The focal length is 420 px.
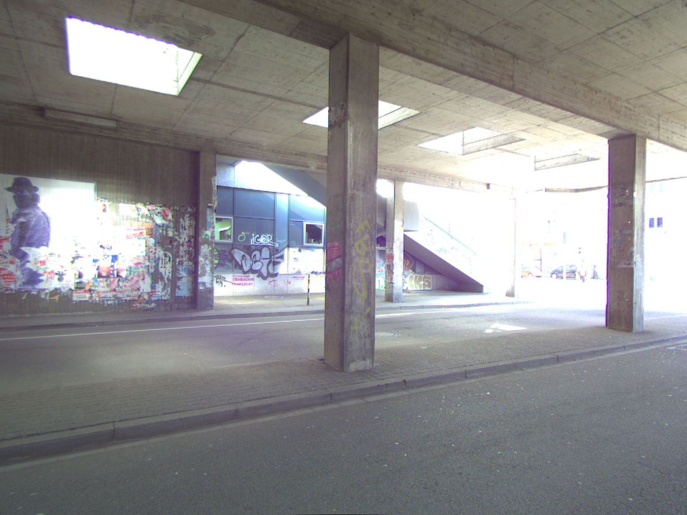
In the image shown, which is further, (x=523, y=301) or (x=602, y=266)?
(x=523, y=301)

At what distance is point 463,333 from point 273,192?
1100 cm

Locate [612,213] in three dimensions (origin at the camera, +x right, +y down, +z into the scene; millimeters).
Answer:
(5853, -916, 9197)

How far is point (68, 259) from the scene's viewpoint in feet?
35.3

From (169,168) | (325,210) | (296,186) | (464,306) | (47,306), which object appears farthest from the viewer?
(296,186)

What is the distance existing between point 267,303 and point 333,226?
28.6 ft

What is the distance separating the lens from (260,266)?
1703 centimetres

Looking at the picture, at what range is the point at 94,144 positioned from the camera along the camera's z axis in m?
11.0

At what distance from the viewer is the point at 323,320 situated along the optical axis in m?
5.51

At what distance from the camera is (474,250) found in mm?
20880

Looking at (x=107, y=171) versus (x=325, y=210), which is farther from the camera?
(x=107, y=171)

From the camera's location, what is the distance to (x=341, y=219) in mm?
5215

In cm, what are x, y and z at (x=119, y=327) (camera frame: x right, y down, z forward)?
(-489, 146, 922)

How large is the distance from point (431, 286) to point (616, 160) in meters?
13.0

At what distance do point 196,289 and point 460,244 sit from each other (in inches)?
507

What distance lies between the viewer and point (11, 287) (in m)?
10.2

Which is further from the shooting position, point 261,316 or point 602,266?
point 261,316

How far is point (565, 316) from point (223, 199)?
1223 centimetres

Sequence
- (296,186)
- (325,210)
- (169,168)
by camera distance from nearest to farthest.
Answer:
(325,210)
(169,168)
(296,186)

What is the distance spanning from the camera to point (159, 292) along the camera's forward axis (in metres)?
11.8

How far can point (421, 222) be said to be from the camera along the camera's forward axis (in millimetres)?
18995

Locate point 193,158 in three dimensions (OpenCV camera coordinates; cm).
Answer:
(-436, -279, 1235)

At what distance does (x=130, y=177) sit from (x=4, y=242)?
10.5 feet
